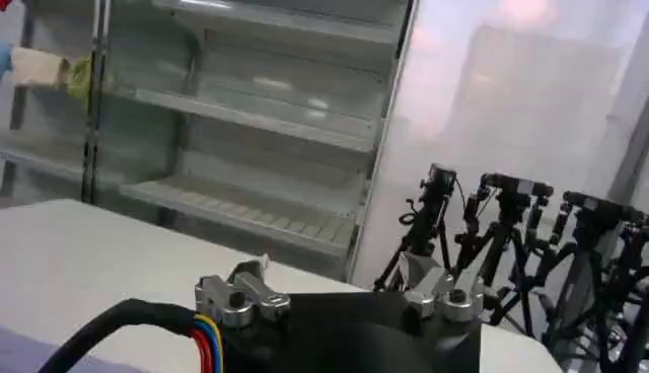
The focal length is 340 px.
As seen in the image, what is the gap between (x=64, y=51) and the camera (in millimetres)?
1647

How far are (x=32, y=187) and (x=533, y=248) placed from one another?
7.823 ft

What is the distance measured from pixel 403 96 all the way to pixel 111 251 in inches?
49.86

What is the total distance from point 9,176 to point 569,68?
9.134 ft

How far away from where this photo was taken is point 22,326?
0.434 meters

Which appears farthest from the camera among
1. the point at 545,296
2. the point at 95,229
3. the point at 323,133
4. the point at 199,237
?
the point at 199,237

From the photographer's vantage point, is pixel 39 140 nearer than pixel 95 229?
No

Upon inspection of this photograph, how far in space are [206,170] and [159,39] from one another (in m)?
0.584

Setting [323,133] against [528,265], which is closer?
[323,133]

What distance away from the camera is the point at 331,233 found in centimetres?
126.5

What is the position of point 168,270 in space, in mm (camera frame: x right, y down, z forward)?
(-310, 150, 648)

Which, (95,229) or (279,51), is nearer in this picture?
(95,229)

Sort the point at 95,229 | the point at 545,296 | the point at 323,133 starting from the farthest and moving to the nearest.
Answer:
1. the point at 545,296
2. the point at 323,133
3. the point at 95,229

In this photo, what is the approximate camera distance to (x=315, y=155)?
149.2cm

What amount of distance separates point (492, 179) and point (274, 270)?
82.0 centimetres

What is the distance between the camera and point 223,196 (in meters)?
1.423

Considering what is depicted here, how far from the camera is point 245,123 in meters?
1.167

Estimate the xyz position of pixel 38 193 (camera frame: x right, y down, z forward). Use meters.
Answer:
(-1.513, 0.001, 1.729)

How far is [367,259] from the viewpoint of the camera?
1.577m

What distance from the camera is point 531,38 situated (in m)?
1.453

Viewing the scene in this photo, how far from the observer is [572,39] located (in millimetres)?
1437

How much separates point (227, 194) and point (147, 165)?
35.4cm

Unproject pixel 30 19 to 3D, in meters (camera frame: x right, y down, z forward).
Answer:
(-1.471, -0.855, 1.648)
